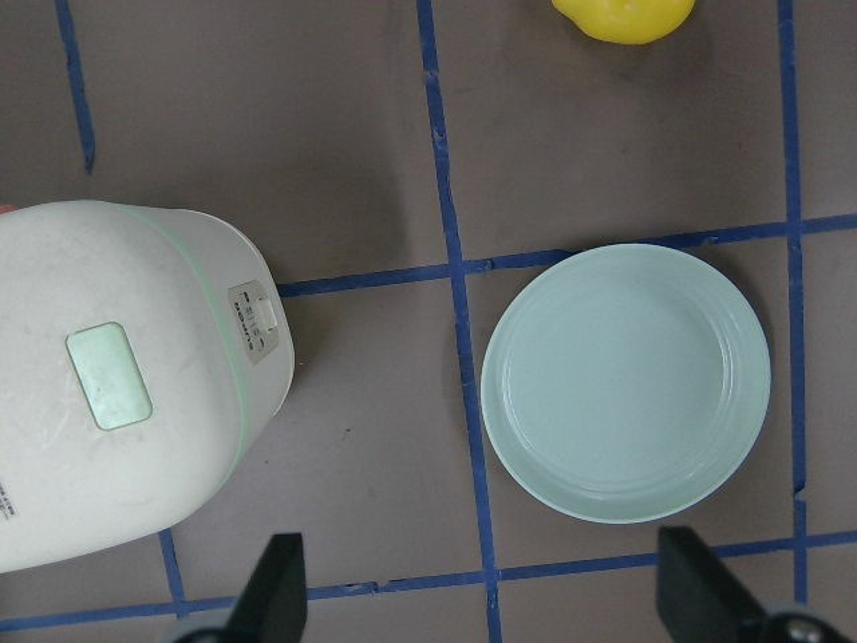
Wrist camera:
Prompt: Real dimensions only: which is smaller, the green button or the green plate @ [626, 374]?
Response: green button

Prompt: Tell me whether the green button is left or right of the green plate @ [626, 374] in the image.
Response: left

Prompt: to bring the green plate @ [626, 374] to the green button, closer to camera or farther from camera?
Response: closer

